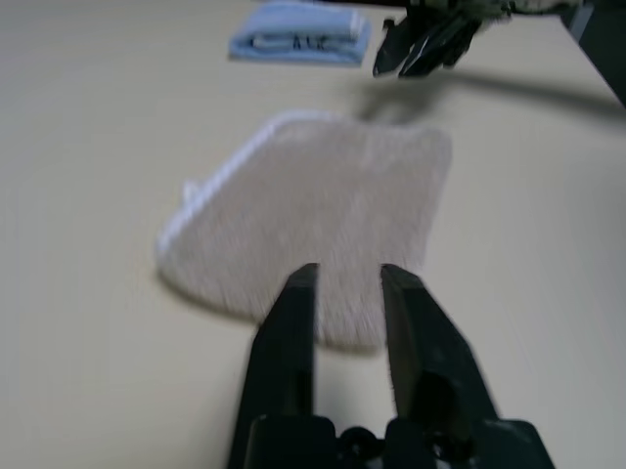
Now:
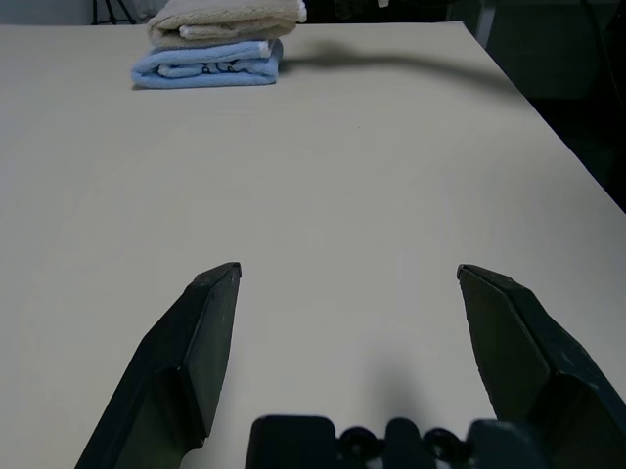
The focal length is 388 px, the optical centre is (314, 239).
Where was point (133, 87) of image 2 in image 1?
[229, 55]
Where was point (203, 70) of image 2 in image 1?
[294, 45]
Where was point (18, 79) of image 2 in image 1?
[125, 41]
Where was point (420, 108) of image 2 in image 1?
[507, 103]
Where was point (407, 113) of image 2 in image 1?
[493, 106]
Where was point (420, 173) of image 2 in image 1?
[502, 166]
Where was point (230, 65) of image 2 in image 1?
[320, 43]
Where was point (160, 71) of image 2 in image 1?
[255, 44]
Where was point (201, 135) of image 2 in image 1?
[289, 107]
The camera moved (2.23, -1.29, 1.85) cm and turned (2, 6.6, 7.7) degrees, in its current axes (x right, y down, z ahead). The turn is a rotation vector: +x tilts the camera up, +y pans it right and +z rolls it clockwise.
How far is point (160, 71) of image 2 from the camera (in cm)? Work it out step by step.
Same point in image 1: (255, 44)
Lens distortion: small
Without the rotation = (255, 44) rotated by (-2, -6.6, -7.7) degrees = (184, 68)
Shift in x = 184 − 160 = 24 px
Pixels from centre = 184 − 314 = -130 px
Depth = (focal length × move right − pixels from centre × move ahead) / shift = (388 × 2.23 − (-130) × 1.85) / 24 = (865.24 − (-240.5)) / 24 = 1105.74 / 24 = 46.1 cm
